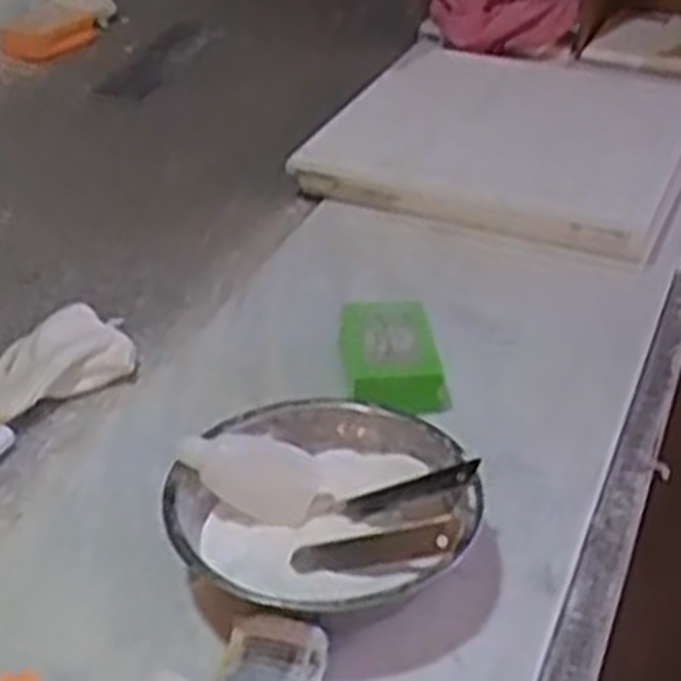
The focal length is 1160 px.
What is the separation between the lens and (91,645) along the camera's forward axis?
58.8cm

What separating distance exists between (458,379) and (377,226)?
21.0 centimetres

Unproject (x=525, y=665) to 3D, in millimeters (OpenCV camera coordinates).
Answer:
(93, 163, 571)

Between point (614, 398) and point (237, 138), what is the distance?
21.88 inches

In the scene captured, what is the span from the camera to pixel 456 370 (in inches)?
31.24

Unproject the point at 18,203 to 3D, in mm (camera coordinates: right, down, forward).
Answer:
(-273, -116, 1006)

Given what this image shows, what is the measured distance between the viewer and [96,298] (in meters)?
0.888

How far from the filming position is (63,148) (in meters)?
1.106

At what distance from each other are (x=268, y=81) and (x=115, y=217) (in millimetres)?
342

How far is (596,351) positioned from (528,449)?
12.6cm

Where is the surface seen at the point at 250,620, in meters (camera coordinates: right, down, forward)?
(-0.044, 0.137, 0.563)

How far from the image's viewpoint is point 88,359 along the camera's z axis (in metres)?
0.762

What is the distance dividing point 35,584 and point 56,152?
1.903 feet

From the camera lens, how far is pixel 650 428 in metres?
0.749

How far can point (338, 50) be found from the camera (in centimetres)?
136.3

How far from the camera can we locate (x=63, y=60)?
126.3 cm

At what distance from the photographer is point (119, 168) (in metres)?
1.088

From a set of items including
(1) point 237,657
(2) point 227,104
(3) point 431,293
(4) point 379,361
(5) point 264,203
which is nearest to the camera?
(1) point 237,657

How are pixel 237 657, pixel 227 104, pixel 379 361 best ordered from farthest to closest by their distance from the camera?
pixel 227 104 → pixel 379 361 → pixel 237 657

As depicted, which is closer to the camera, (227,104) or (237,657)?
(237,657)

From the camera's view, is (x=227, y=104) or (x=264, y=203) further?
(x=227, y=104)

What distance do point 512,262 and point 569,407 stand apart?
0.625 feet

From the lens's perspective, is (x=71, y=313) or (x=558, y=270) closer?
(x=71, y=313)
